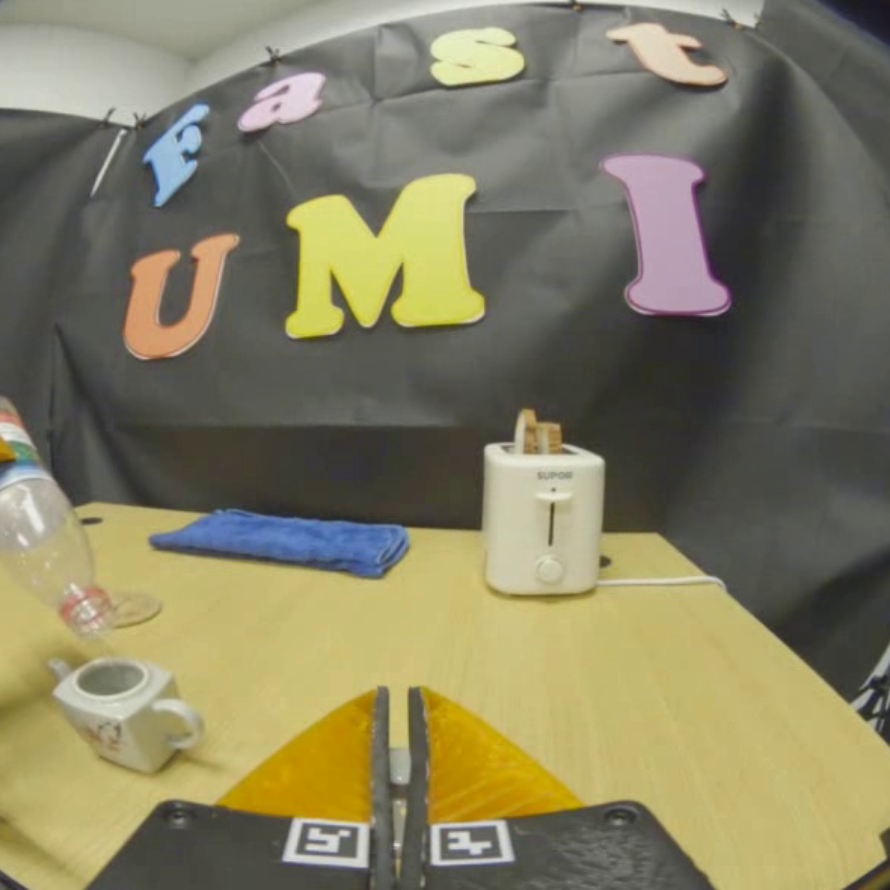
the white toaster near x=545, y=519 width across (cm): 12
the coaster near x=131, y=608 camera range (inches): 16
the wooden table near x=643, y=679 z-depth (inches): 11
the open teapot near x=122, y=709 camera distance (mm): 184
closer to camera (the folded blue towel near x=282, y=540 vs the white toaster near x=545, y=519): white toaster
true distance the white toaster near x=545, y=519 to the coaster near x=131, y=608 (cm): 43
